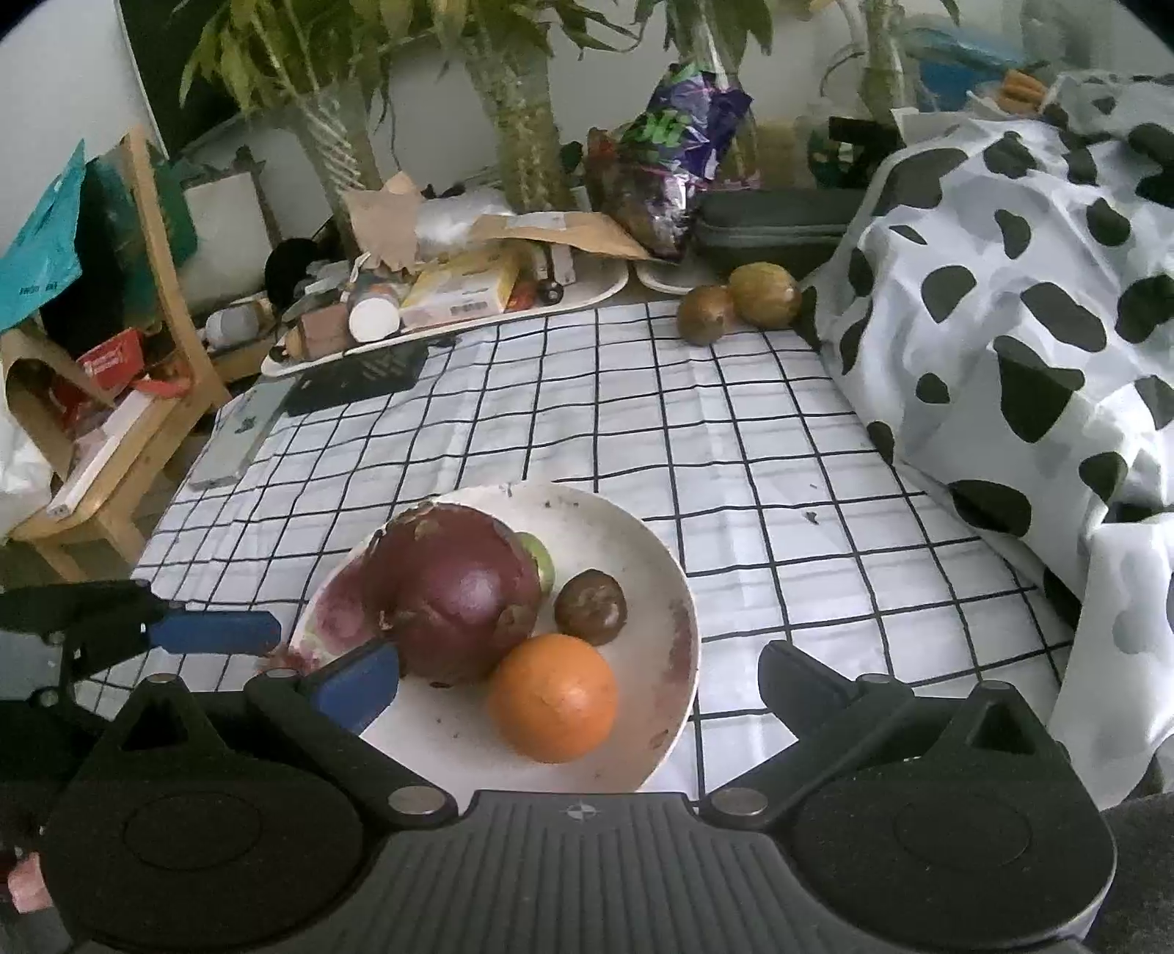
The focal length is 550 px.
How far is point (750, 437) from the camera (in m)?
0.34
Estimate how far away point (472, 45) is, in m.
0.41
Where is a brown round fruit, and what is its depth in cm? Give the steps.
Pixel: (588, 607)
Edge pixels: (561, 591), (625, 622)
Apparent size = √((625 - 561)² + (622 - 591)²) = 71 px
True size ≈ 3.3 cm
Depth = focal length × true size / apparent size = 550 × 3.3 / 71 = 25.6 cm
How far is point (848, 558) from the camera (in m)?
0.26
